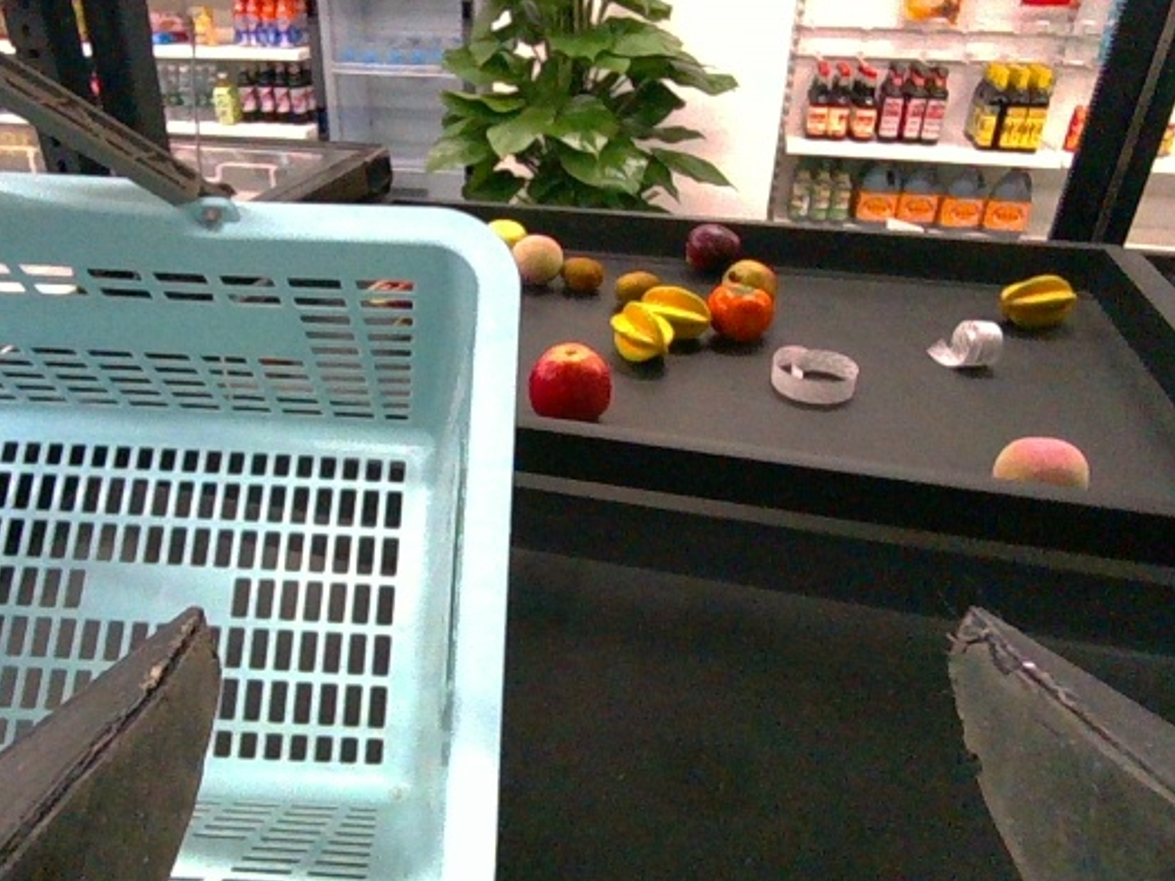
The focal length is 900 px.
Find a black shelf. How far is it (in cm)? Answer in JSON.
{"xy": [850, 431], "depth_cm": 98.4}
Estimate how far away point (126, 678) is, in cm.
8.3
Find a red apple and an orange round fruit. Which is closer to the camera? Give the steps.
Red apple: pixel (570, 382), depth ≈ 98.8 cm
Orange round fruit: pixel (743, 310), depth ≈ 118.1 cm
Depths: 98.8 < 118.1
Closer to the camera: red apple
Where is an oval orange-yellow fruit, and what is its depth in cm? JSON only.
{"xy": [1041, 460], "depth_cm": 82.3}
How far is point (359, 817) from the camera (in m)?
0.404
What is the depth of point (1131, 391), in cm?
105.4
